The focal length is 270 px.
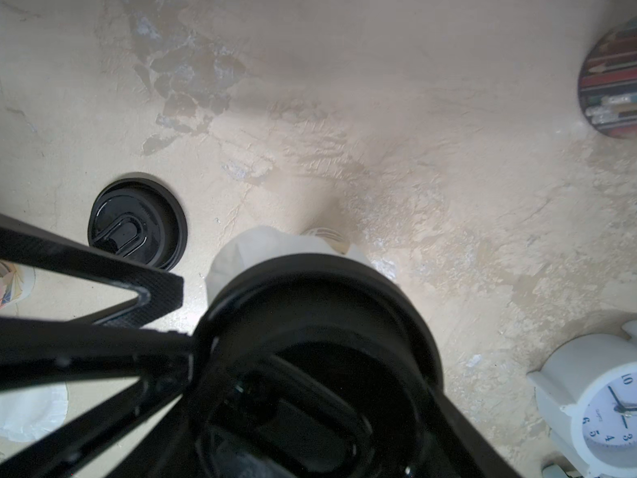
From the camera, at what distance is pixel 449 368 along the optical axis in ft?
0.904

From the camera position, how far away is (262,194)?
0.833 ft

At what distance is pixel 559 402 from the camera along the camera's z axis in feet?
0.787

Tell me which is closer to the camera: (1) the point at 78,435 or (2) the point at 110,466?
(1) the point at 78,435

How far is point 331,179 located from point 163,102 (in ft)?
0.536

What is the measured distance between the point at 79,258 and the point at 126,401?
0.184 ft

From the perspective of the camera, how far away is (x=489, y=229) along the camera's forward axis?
253mm

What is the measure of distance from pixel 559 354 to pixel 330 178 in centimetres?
26.6

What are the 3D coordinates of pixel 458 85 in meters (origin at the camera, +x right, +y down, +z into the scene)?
(0.119, -0.121, 0.235)

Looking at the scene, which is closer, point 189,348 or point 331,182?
point 189,348

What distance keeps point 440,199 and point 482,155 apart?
0.048m

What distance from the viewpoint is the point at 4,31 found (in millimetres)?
237

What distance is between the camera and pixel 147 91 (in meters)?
0.241

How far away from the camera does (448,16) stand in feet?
0.744

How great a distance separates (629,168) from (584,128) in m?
0.053

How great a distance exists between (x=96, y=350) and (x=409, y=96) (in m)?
0.257

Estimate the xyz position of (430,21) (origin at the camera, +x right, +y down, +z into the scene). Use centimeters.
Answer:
(9.2, -16.8, 22.8)

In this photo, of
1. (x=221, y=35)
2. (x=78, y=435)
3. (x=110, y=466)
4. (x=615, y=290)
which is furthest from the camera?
(x=110, y=466)

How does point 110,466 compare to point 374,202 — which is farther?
point 110,466

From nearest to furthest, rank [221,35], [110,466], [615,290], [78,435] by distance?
[78,435]
[221,35]
[615,290]
[110,466]

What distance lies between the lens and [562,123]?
0.237m

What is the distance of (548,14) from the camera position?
0.224 metres

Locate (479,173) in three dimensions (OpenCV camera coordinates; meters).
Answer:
(0.143, -0.054, 0.246)
